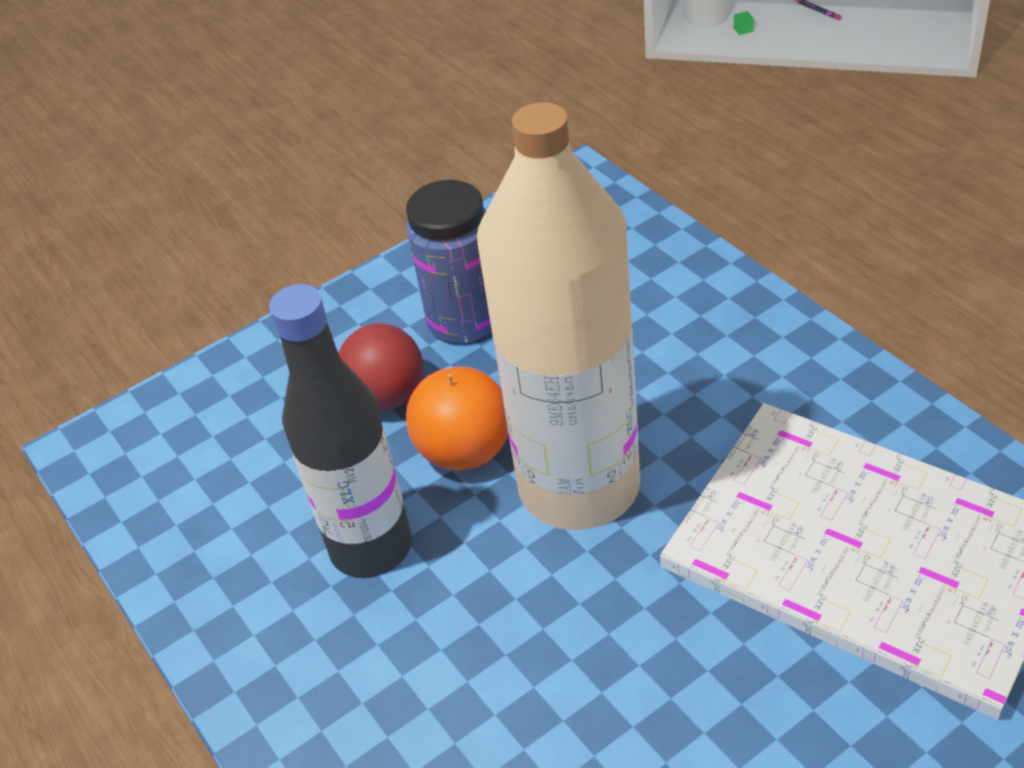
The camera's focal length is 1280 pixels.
gripper opening for the bottle at pixel (562, 328): 8.5 cm
the ball at pixel (384, 362) depth value: 94.0 cm
lens-to-bottle at pixel (562, 328) distance: 74.9 cm
